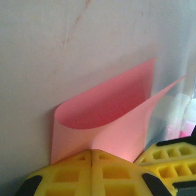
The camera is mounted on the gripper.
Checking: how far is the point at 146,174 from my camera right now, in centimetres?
6.4 centimetres
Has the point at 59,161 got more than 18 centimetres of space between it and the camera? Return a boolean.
false
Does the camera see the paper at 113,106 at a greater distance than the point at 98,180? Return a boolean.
true
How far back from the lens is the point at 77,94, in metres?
0.072 metres
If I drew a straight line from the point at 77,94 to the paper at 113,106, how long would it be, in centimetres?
3.3 centimetres
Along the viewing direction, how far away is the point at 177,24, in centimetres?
13.6 centimetres
